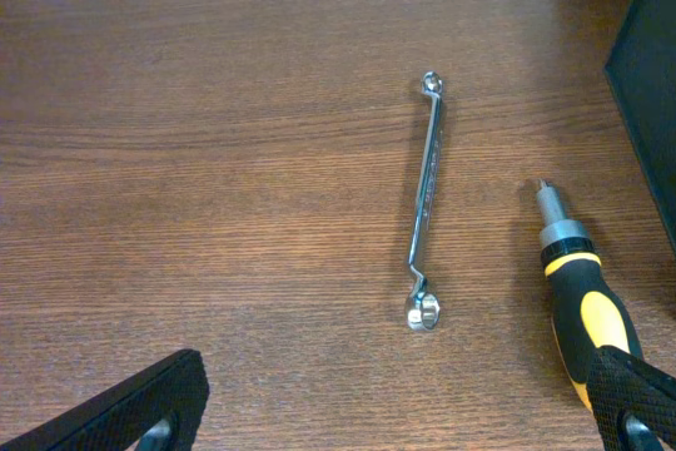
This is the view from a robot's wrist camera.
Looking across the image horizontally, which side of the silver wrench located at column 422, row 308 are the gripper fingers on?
left
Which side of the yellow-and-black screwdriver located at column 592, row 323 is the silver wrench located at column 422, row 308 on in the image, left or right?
left
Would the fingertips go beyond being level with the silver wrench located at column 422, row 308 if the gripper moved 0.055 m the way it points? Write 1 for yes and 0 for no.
0
